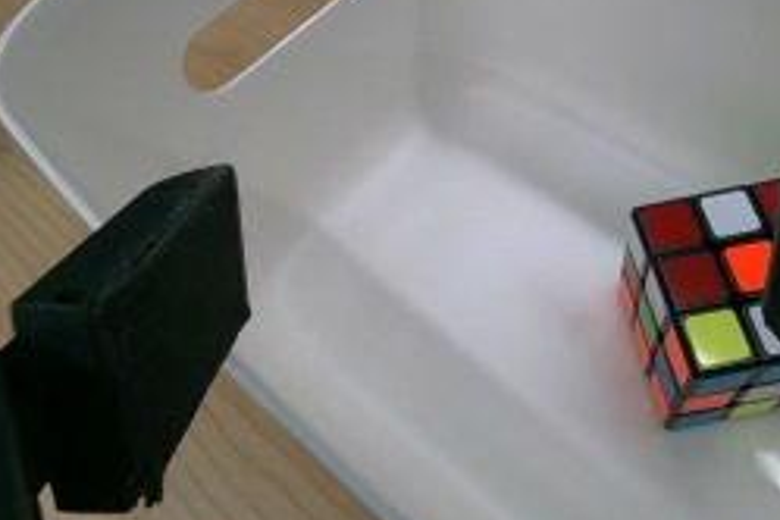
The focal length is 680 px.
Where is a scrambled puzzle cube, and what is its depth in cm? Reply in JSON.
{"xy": [725, 374], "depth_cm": 18.5}
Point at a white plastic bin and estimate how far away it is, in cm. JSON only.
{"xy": [684, 1], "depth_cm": 23.0}
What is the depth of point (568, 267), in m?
0.269
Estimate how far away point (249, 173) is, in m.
0.257
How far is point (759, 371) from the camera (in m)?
0.188
